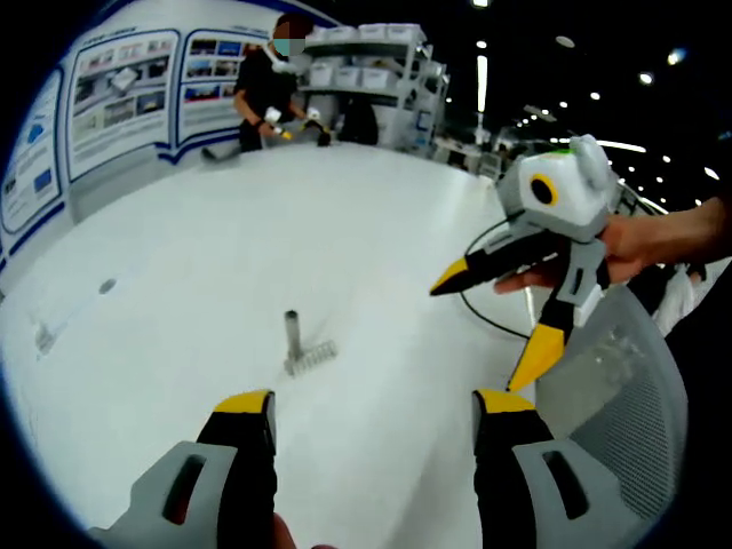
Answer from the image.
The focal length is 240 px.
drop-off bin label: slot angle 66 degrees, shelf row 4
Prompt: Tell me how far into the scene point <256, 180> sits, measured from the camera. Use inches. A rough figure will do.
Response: Around 24 inches

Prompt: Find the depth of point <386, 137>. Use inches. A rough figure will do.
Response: Around 80 inches

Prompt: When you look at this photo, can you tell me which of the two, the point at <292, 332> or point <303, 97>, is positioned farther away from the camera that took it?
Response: Point <303, 97>

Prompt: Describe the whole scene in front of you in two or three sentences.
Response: A white table with a small metal cylinder and a coil spring on it stretches out ahead, with a mesh basket on the right. A hand on the right holds another gripper with yellow tips, and a person in dark clothes stands at the far side of the table. Behind that person are shelves with white bins and wall panels covered in pictures and text.

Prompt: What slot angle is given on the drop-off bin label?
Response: The slot angle is 66 degrees.

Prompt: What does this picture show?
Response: It shows a wide-angle view from a gripper over a white table with small metal parts, while people hold similar grippers nearby.

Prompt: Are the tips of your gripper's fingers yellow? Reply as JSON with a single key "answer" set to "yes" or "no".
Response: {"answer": "yes"}

